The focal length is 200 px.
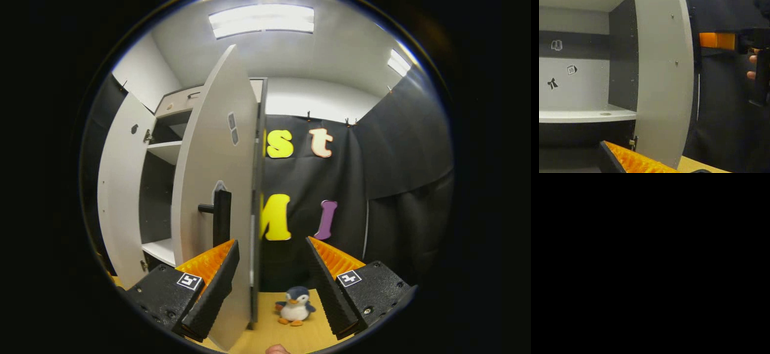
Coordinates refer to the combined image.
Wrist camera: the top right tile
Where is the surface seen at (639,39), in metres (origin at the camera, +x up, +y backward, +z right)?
(0.150, -0.551, -0.039)

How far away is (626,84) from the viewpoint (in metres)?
0.642

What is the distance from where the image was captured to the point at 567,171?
1.575 feet

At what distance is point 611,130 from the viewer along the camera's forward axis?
2.314 feet

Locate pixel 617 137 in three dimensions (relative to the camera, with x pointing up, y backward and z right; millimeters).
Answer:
(-203, -653, -115)

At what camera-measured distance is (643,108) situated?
1.744ft

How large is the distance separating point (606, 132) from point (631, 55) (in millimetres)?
359

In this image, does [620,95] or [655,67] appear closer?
[655,67]

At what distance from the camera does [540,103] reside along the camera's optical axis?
0.623 metres

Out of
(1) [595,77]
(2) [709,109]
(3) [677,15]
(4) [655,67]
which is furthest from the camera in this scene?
(2) [709,109]

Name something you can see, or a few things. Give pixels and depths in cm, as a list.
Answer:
- grey cabinet (555, 21): 61.7 cm

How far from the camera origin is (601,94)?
30.17 inches

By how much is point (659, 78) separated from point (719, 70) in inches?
34.36

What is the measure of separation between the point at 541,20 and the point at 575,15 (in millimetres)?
138

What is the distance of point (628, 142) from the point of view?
0.574m

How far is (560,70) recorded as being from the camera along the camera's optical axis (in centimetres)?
65.2

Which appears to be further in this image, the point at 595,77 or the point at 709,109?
the point at 709,109

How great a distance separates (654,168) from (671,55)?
0.345 meters
